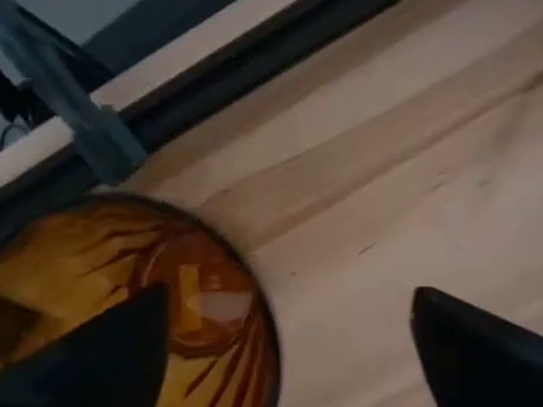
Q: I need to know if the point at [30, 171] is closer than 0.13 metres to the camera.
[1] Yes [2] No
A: 2
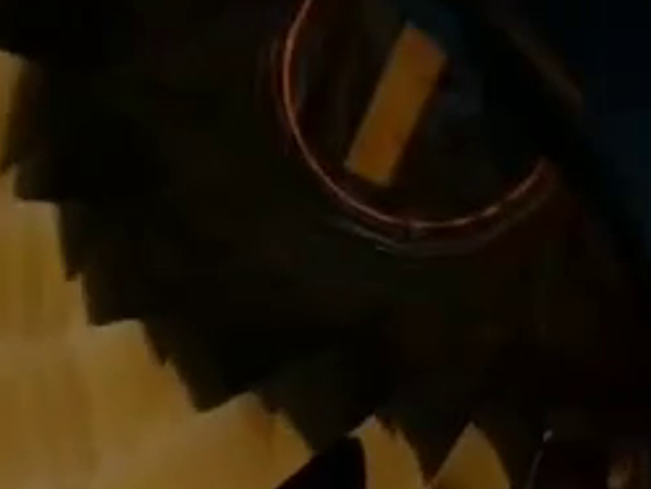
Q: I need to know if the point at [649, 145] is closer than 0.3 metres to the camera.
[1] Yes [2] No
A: 1
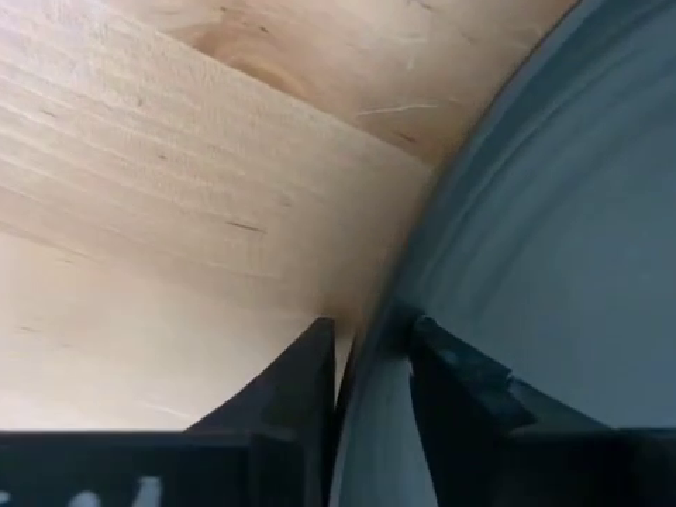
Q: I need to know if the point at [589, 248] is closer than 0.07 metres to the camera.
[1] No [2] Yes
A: 1
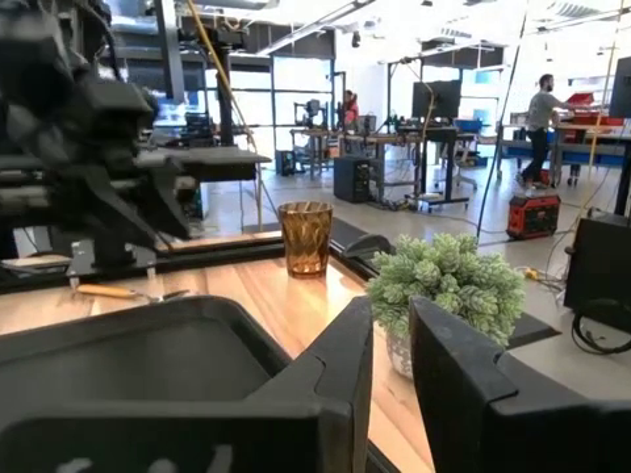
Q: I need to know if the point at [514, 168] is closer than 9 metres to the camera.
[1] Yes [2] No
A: 1
